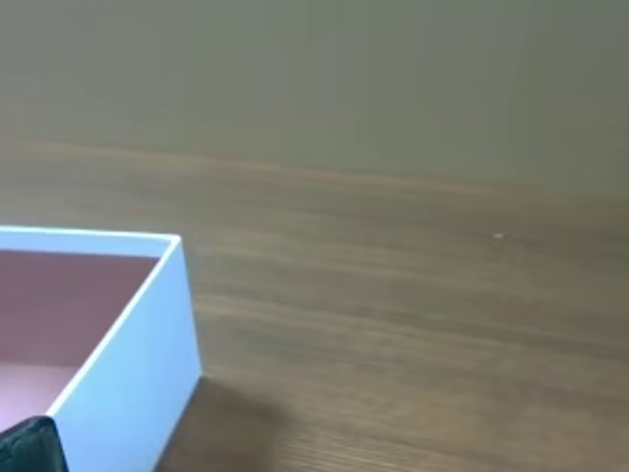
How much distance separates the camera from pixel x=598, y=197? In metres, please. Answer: Approximately 0.583 m
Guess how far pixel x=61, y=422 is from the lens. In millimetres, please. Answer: Approximately 250 mm
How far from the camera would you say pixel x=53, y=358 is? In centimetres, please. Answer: Approximately 40.6 cm
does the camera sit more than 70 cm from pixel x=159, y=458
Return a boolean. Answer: False
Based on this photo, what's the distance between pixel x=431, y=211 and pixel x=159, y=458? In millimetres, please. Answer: Approximately 311 mm
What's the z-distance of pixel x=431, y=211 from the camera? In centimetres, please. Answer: Approximately 57.1 cm
